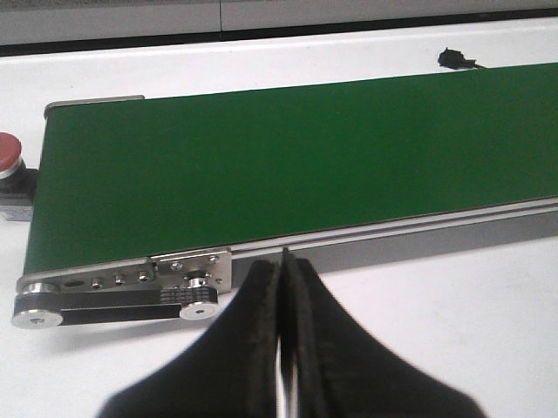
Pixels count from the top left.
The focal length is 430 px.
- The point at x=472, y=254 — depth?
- 372 mm.
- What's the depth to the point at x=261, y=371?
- 70 mm.
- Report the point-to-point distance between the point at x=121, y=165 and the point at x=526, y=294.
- 338 mm.
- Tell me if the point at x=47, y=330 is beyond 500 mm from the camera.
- No.
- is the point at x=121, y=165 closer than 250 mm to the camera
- No.
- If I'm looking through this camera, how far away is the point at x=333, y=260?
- 363 mm.
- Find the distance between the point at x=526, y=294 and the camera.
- 353 mm.
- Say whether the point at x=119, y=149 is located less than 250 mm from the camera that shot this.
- No.
